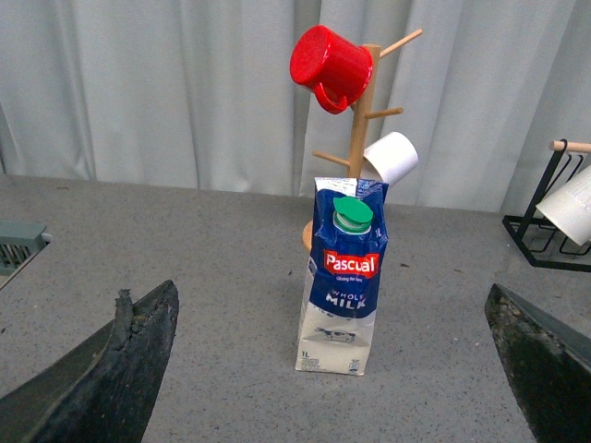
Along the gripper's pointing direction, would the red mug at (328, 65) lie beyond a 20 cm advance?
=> yep
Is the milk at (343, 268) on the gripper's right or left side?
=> right
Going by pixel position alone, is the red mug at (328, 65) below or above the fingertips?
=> above
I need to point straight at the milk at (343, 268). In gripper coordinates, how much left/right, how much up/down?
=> right 2.9 cm; down 11.0 cm
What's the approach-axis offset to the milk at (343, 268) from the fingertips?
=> 16.2 cm
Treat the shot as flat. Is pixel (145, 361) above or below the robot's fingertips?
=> below
